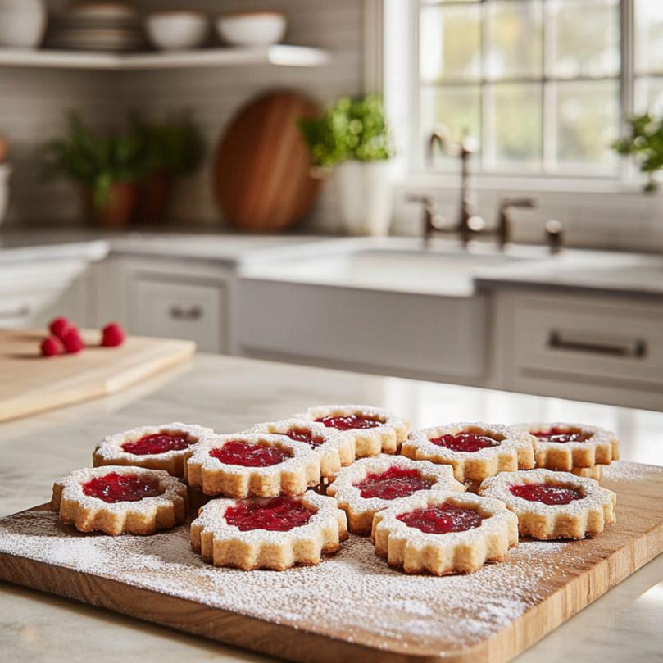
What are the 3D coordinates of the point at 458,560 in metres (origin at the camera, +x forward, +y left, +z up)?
(1.03, -0.11, -0.21)

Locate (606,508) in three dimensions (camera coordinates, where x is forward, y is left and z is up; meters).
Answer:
(1.14, -0.28, -0.18)

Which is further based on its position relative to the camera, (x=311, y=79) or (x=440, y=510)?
(x=311, y=79)

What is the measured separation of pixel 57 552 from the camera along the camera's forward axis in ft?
3.59

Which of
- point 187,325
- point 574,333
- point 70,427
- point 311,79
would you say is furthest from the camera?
point 311,79

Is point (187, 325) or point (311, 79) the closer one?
point (187, 325)

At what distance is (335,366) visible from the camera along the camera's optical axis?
10.9 ft

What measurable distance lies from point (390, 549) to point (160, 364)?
1049 millimetres

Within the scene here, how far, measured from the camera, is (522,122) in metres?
3.94

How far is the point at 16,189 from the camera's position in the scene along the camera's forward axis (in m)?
4.54

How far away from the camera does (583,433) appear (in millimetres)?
1372

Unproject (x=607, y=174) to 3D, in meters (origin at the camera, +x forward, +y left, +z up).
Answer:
(3.77, -0.91, 0.52)

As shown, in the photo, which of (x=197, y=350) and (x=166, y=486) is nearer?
(x=166, y=486)

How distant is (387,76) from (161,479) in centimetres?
304

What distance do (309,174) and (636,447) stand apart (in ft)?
9.41

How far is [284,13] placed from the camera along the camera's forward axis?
4285mm

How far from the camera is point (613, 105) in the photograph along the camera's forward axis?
12.2 feet

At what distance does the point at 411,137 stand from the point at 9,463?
9.68 ft

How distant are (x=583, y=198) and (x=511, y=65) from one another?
0.57 metres

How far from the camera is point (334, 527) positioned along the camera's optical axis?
42.2 inches

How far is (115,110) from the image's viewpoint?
4.84 meters

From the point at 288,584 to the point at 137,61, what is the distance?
11.5ft

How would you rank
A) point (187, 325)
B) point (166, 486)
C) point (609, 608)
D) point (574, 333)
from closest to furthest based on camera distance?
point (609, 608)
point (166, 486)
point (574, 333)
point (187, 325)
